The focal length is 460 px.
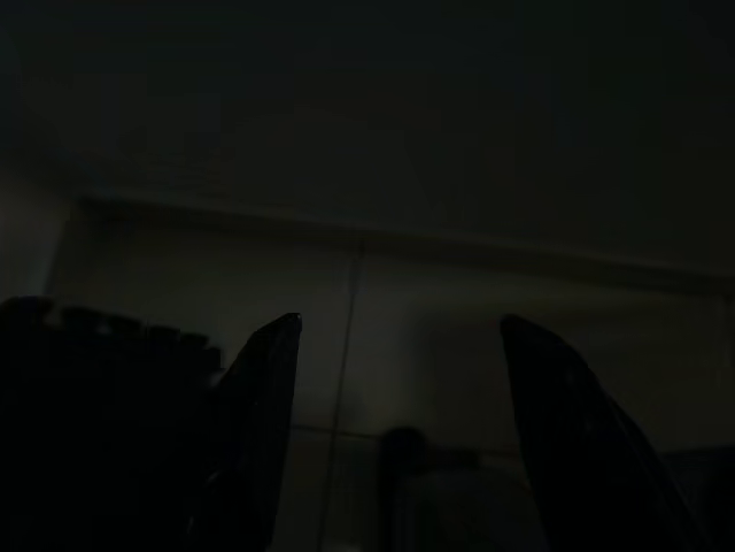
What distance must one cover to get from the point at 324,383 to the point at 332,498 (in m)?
0.15

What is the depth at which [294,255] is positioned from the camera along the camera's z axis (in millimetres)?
739

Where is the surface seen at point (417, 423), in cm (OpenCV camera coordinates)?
(6.9, 20.2, 63.4)

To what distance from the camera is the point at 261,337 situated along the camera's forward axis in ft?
0.30

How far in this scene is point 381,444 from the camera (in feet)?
2.04

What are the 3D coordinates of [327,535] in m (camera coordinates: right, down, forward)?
(-0.050, 0.328, 0.580)

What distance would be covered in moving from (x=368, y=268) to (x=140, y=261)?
38.8 cm

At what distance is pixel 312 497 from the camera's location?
592mm

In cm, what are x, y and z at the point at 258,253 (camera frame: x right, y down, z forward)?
(-17.8, -3.8, 75.5)

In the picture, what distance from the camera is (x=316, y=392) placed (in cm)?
64.0

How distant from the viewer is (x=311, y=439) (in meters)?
0.61

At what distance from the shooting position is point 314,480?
59.8 centimetres

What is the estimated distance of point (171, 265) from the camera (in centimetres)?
77.4

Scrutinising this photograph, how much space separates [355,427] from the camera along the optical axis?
2.047 feet
